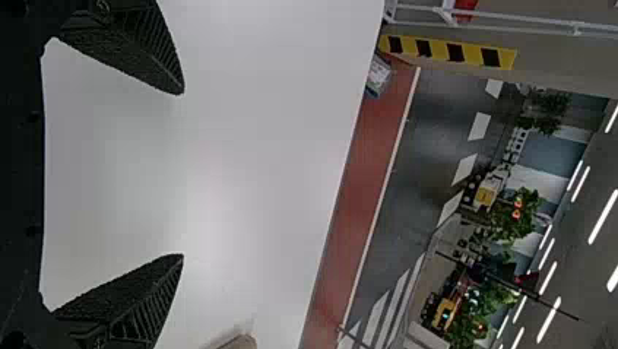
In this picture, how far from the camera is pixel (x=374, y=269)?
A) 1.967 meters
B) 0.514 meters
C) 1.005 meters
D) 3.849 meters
D) 3.849 meters
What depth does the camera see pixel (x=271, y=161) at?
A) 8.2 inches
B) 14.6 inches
B) 14.6 inches
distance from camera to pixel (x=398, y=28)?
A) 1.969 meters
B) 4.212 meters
A) 1.969 meters
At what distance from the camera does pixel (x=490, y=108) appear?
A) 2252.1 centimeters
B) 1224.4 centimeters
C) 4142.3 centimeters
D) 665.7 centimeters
D) 665.7 centimeters
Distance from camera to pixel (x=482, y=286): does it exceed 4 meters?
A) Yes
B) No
A) Yes
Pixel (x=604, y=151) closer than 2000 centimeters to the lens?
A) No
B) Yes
B) Yes
